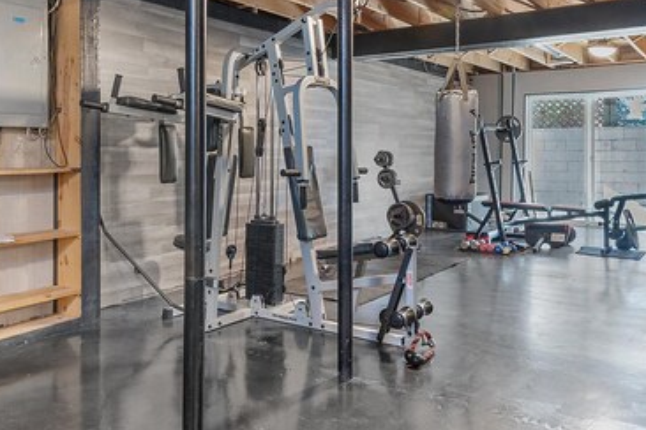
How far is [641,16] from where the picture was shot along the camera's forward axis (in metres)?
5.01

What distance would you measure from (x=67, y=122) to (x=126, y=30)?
1041 mm

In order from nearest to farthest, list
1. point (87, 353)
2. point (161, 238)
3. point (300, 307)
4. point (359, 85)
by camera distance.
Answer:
point (87, 353) → point (300, 307) → point (161, 238) → point (359, 85)

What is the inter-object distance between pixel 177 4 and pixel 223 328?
2774mm

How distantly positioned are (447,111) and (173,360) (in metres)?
3.99

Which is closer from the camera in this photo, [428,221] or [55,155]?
[55,155]

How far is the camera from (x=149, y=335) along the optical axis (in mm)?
3891

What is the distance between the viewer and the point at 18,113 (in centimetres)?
360

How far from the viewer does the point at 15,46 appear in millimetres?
3537

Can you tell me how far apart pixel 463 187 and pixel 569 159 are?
4.54 meters

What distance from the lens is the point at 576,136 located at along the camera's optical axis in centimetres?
971

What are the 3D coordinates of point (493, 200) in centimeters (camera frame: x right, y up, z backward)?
(206, 20, -712)

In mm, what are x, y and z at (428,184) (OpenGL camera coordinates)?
(1701, 529, -9500)

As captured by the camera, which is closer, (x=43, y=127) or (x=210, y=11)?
(x=43, y=127)

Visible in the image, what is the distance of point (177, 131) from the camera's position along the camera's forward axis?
4.92 m

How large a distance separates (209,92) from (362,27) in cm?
308

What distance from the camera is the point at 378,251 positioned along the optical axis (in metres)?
3.81

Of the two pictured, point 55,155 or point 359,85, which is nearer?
point 55,155

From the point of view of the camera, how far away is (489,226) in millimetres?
8235

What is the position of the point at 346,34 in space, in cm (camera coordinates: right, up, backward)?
(13, 99, -307)

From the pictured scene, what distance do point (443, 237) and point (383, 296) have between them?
3.53m

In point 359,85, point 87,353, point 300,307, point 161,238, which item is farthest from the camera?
point 359,85

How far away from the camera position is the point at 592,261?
6634mm
